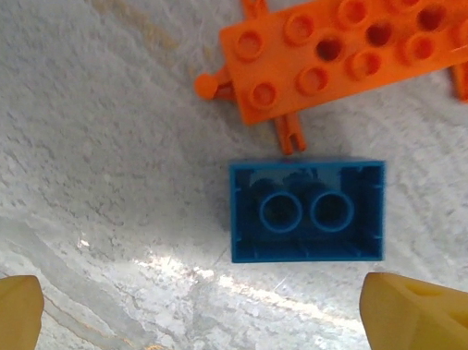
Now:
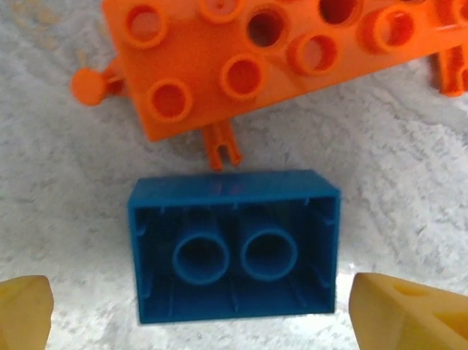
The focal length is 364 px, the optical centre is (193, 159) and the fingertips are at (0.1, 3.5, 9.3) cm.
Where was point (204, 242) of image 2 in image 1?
[283, 200]
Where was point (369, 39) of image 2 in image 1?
[403, 55]
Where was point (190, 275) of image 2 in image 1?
[272, 226]
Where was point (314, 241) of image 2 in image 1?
[365, 207]
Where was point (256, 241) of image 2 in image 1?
[322, 200]
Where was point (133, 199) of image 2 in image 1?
[233, 163]
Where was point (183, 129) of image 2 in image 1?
[271, 115]
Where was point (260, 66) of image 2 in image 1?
[326, 73]
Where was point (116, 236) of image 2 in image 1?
[205, 208]
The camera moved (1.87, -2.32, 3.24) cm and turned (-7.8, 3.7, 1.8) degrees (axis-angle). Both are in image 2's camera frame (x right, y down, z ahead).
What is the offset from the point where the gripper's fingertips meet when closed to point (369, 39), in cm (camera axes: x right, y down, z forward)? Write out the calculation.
Match in image 1: (403, 55)
Lens distortion: small
Corrected for the turn = (403, 55) rotated by (7.8, -3.7, -1.8) degrees = (378, -3)
Parallax in y = -3 − 39 = -42 px
Pixels from centre = -3 − 159 = -162 px
Depth = (focal length × move down − pixels from centre × move ahead) / parallax = (364 × (-2.32) − (-162) × 3.24) / (-42) = (-844.48 − (-524.88)) / (-42) = -319.6 / (-42) = 7.6 cm
Right of the camera = (x − centre x) × depth / focal length = (369 − 193) × 7.6 / 364 = 3.7 cm
Down from the camera = (y − centre y) × depth / focal length = (39 − 159) × 7.6 / 364 = -2.5 cm
From the fingertips = (right, down, depth) − fingertips = (3.7, -2.5, 7.6) − (0.1, 3.5, 9.3) = (3.6, -6.0, -1.7) cm
Between the fingers? no
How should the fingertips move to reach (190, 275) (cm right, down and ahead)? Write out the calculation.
Match in image 1: (272, 226)
Lens distortion: small
Corrected for the turn = (272, 226) rotated by (7.8, -3.7, -1.8) degrees = (248, 173)
Parallax in y = 173 − 275 = -102 px
Pixels from centre = 173 − 159 = 14 px
Depth = (focal length × move down − pixels from centre × move ahead) / parallax = (364 × (-2.32) − 14 × 3.24) / (-102) = (-844.48 − 45.36) / (-102) = -889.84 / (-102) = 8.7 cm
Right of the camera = (x − centre x) × depth / focal length = (190 − 193) × 8.7 / 364 = -0.1 cm
Down from the camera = (y − centre y) × depth / focal length = (275 − 159) × 8.7 / 364 = 2.8 cm
From the fingertips = (right, down, depth) − fingertips = (-0.1, 2.8, 8.7) − (0.1, 3.5, 9.3) = (-0.2, -0.7, -0.6) cm
Between the fingers? yes
